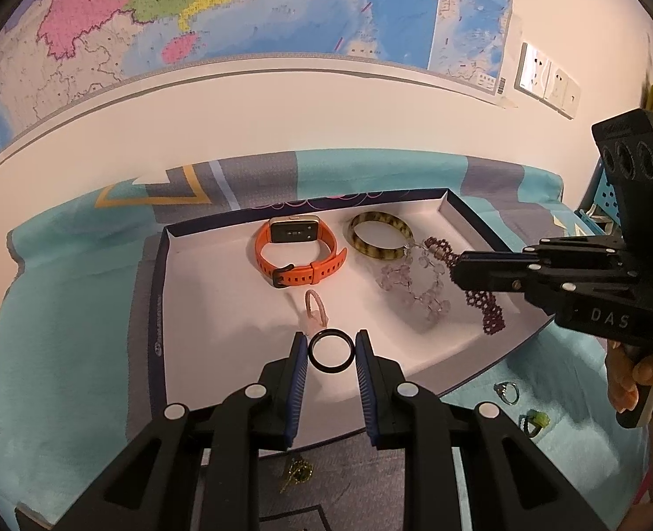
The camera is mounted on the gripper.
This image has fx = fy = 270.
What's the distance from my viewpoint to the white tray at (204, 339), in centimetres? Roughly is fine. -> Relative to the camera, the white tray at (204, 339) sits at a depth of 16 cm.
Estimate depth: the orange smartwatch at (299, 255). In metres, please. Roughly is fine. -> The estimated depth of the orange smartwatch at (299, 255) from the camera is 0.23 m.
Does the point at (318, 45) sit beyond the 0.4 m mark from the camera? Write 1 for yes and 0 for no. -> 0
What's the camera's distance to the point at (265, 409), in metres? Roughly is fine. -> The point at (265, 409) lies at roughly 0.07 m from the camera.
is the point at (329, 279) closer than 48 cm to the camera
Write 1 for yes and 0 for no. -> 1
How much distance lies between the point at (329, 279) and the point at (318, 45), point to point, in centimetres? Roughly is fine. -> The point at (329, 279) and the point at (318, 45) sit about 23 cm from each other.
